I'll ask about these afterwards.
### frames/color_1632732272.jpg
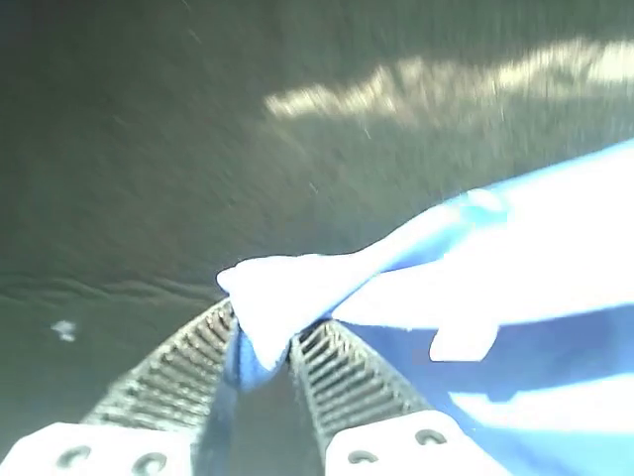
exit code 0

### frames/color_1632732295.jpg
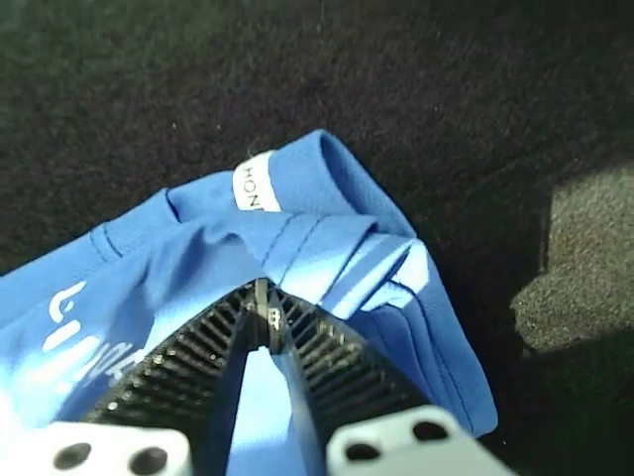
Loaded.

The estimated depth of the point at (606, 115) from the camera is 12.4 cm.
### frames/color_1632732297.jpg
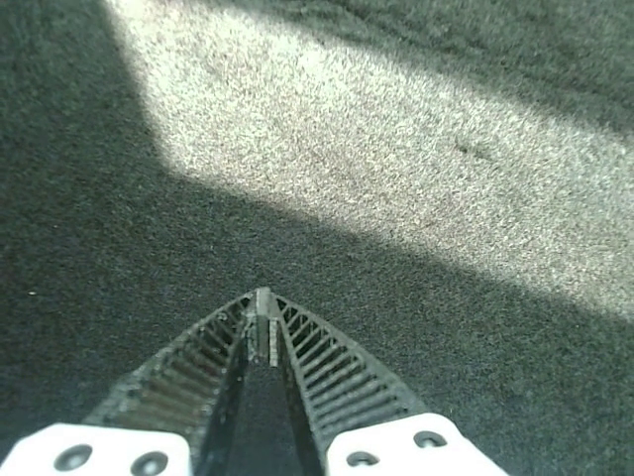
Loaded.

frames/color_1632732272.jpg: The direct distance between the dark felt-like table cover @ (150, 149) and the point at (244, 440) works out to 16.4 cm.
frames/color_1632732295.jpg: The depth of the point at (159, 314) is 12.9 cm.
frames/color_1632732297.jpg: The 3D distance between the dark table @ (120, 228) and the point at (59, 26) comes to 7.5 cm.
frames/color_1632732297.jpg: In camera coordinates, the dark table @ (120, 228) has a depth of 15.9 cm.
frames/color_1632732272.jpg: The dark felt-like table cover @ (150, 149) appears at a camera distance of 23.7 cm.
